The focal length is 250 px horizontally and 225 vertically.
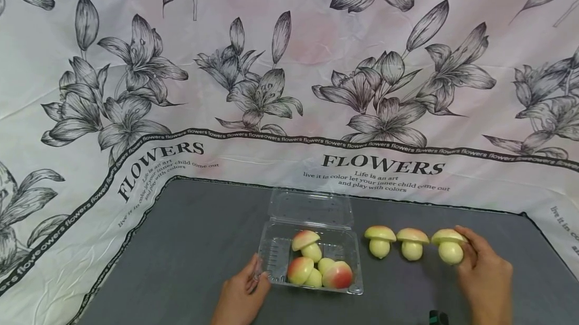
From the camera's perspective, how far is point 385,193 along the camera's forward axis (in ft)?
2.385

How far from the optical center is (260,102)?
57.6cm

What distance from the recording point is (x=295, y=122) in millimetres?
603

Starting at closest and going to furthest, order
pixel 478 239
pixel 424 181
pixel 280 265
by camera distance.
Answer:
pixel 478 239
pixel 280 265
pixel 424 181

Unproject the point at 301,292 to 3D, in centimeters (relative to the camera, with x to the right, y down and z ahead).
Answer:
(2.5, 29.8, 52.8)

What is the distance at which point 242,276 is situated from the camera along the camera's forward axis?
0.460 meters

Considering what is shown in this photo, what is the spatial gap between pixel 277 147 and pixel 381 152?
0.262m

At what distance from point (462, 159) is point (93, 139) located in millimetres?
798

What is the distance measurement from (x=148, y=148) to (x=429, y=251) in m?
0.723

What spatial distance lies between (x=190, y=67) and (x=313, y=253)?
1.659ft

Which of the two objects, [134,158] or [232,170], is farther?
[232,170]

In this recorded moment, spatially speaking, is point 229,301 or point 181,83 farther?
point 181,83

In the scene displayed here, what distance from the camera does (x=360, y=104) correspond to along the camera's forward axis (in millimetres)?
562

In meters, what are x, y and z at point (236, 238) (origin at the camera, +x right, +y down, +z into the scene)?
(-0.130, 0.204, 0.608)

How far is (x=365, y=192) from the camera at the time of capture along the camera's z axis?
729mm

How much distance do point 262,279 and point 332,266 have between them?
14.6 cm

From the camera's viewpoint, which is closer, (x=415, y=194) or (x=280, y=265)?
(x=280, y=265)

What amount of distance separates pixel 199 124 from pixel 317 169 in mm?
335

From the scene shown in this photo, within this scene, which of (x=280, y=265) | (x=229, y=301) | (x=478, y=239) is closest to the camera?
(x=229, y=301)

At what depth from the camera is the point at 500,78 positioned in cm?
50.8

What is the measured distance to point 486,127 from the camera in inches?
22.72

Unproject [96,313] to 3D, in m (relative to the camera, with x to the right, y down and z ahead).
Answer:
(-0.376, 0.327, 0.473)

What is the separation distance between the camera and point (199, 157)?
0.703 metres
